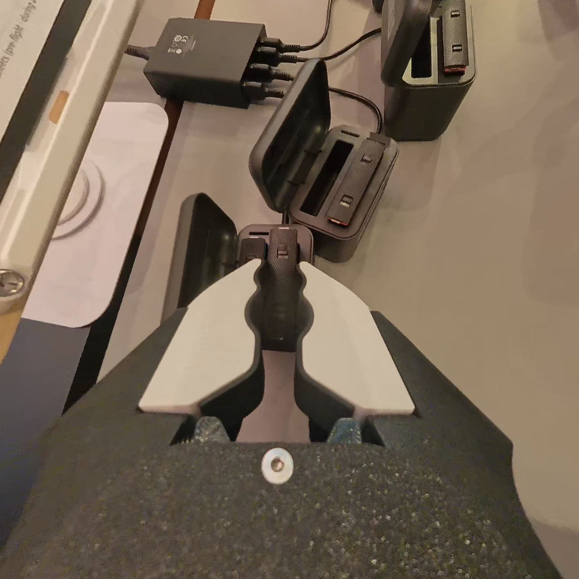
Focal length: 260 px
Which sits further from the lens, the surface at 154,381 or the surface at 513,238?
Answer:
surface at 513,238
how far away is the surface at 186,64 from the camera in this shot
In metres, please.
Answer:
0.232
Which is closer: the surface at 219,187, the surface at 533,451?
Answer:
surface at 533,451
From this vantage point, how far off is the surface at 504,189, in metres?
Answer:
0.200
